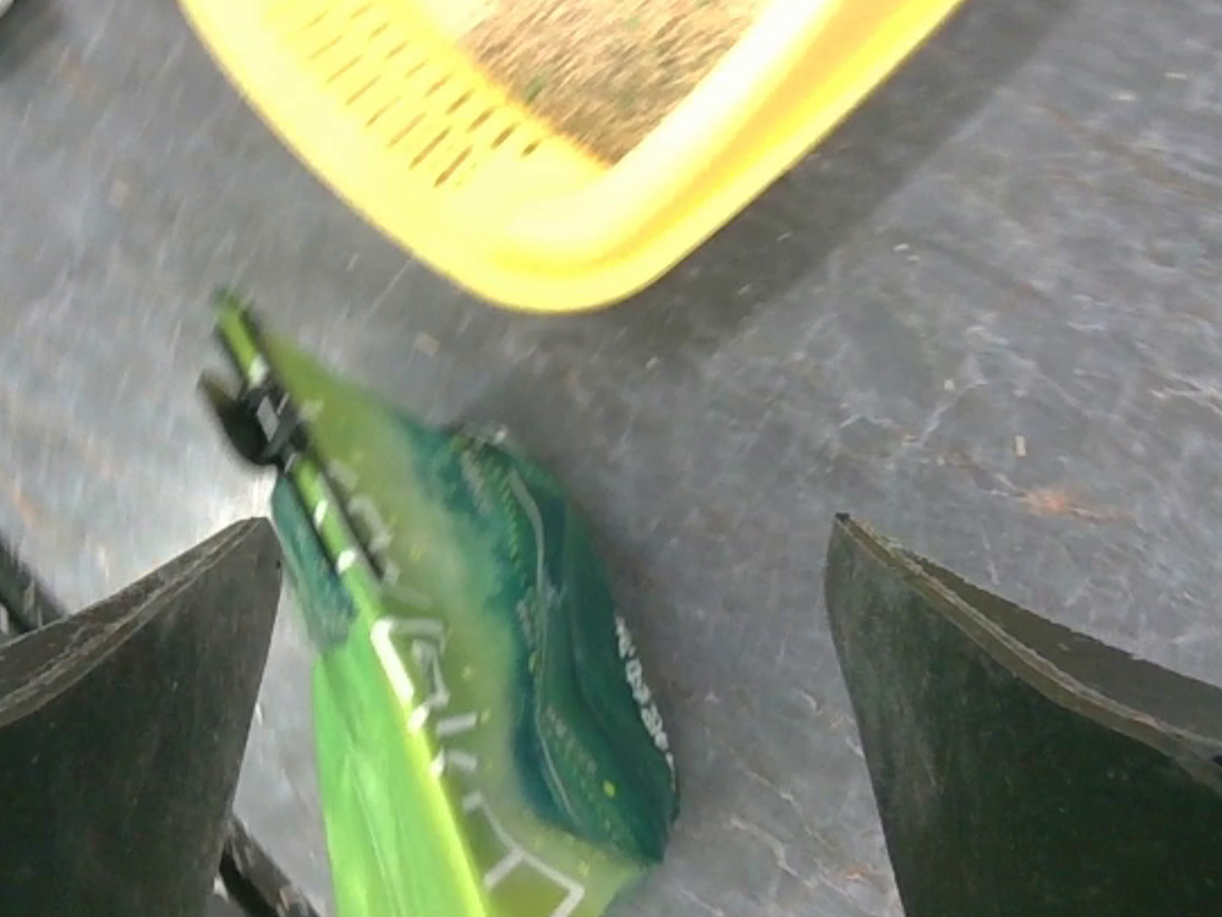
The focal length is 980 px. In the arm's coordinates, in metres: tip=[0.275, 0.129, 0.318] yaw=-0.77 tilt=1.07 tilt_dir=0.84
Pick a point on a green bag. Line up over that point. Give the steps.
Green bag: pixel (491, 739)
Where the gripper would land: (598, 582)
Offset right in the image: about -0.027 m
Offset up in the image: about -0.046 m
Image right, in the arm's axes = (cos(yaw), sin(yaw)) = (cos(-0.77), sin(-0.77)) = (0.718, -0.696)
Image up, in the arm's axes = (-sin(yaw), cos(yaw)) = (0.696, 0.718)
Move = offset right * image right + offset up * image up = -0.027 * (0.718, -0.696) + (-0.046) * (0.696, 0.718) = (-0.051, -0.014) m
New position = tip + move = (0.275, 0.129) + (-0.051, -0.014) = (0.224, 0.115) m
Distance to move = sqrt((-0.051)^2 + (-0.014)^2) = 0.053 m
Already lined up (within 0.02 m)? 0.053 >= 0.02, so no
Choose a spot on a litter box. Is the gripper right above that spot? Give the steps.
Litter box: pixel (550, 62)
Where the gripper would land: (598, 582)
Offset right in the image: about -0.021 m
Offset up in the image: about 0.251 m
Image right, in the arm's axes = (cos(yaw), sin(yaw)) = (cos(-0.77), sin(-0.77)) = (0.718, -0.696)
Image up, in the arm's axes = (-sin(yaw), cos(yaw)) = (0.696, 0.718)
Move = offset right * image right + offset up * image up = -0.021 * (0.718, -0.696) + 0.251 * (0.696, 0.718) = (0.160, 0.195) m
New position = tip + move = (0.275, 0.129) + (0.160, 0.195) = (0.435, 0.324) m
Distance to move = sqrt(0.160^2 + 0.195^2) = 0.252 m
Lined up (within 0.02 m)? 0.252 >= 0.02, so no
